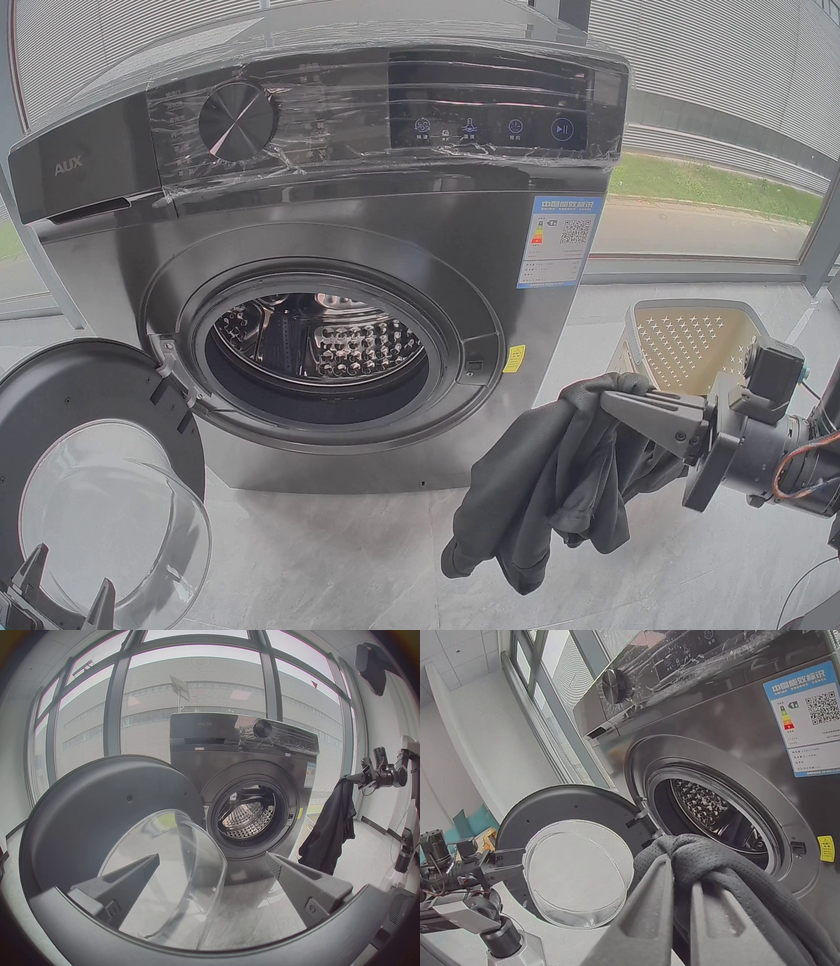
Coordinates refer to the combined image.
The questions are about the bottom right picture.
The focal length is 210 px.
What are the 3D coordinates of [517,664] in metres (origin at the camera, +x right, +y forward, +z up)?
(-2.153, 3.211, 2.212)

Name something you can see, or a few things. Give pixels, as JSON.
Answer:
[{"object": "garment", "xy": [765, 906]}]

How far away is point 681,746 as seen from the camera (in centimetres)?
30.9

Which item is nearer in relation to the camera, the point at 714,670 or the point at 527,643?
the point at 714,670

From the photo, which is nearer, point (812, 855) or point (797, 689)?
point (797, 689)

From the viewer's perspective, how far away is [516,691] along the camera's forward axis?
341.8cm

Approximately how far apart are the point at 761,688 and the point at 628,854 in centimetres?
52.5

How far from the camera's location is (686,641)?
0.18 meters

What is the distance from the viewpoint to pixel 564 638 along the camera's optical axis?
1596 mm

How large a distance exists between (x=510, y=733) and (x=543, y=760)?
79.8 centimetres

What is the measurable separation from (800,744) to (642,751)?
0.29 metres

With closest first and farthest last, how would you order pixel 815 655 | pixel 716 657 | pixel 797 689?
pixel 815 655 < pixel 797 689 < pixel 716 657

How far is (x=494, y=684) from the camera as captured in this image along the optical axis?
342.4 cm

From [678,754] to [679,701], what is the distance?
10.3cm

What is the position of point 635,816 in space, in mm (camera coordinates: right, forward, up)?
(14, 574, -49)

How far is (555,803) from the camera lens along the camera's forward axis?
21.05 inches

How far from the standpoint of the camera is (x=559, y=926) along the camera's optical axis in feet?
1.77

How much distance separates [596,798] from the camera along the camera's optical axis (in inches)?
21.47
